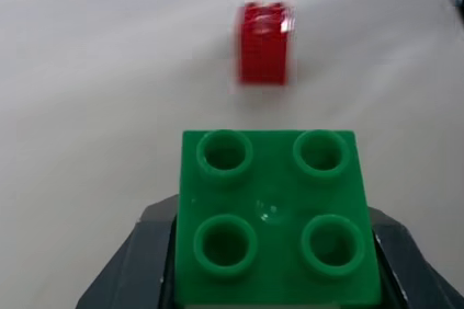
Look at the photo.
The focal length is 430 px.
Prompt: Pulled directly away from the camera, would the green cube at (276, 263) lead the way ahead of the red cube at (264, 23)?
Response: no

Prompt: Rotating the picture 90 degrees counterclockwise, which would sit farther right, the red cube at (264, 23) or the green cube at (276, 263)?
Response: the green cube

